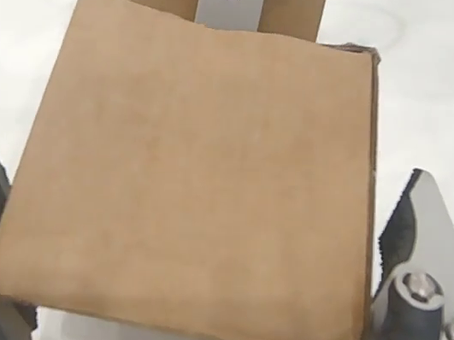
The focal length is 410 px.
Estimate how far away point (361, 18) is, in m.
0.276
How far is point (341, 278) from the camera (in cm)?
9.2
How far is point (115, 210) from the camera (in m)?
0.097
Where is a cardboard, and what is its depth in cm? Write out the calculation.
Location: (195, 186)
Edges: (29, 141), (372, 209)
Size in pixels = √((372 − 29)² + (209 − 141)²) = 350 px
True size ≈ 8.7 cm
Depth = focal length × true size ÷ size in pixels = 410 × 8.7 ÷ 350 = 10.2 cm
